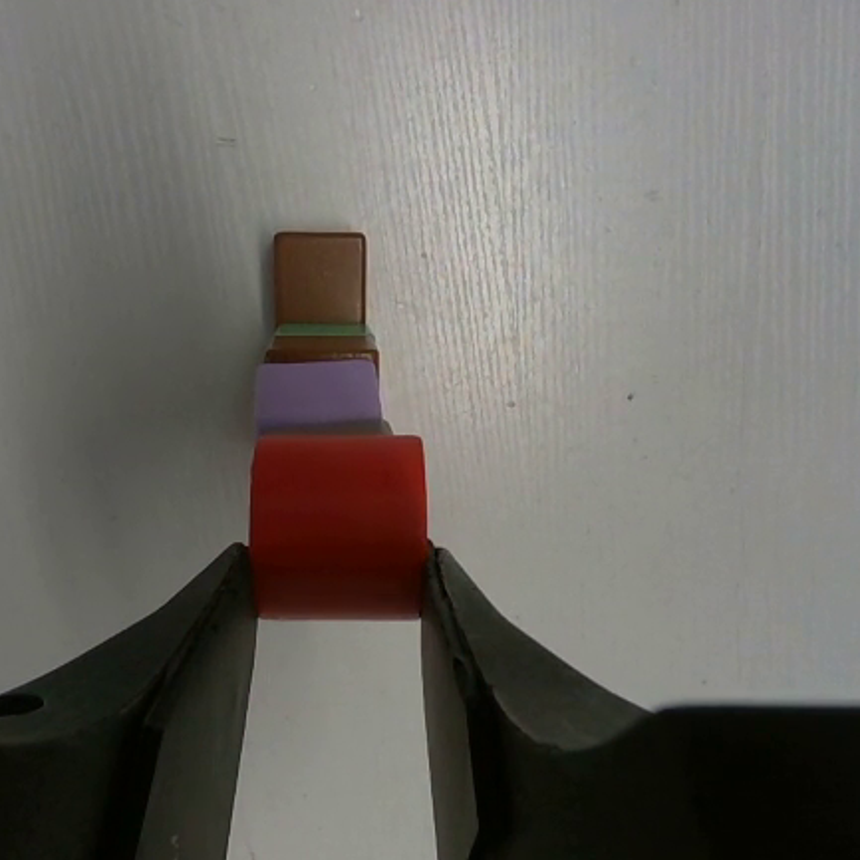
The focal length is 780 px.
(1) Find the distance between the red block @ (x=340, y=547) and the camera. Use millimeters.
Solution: Approx. 138 mm
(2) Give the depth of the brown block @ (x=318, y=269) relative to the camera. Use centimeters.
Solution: Approx. 27 cm
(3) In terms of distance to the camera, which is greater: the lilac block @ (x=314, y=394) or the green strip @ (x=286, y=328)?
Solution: The green strip
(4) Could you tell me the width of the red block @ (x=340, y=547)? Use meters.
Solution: Approx. 0.03 m
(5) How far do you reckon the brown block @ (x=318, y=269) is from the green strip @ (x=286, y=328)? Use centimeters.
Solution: Approx. 2 cm
